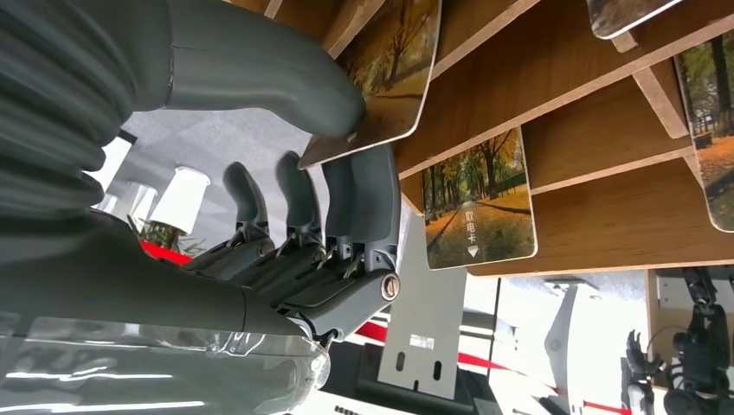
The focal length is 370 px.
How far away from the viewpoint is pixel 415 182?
0.156 metres

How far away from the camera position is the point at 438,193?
149 mm

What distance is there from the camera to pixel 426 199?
0.503 feet
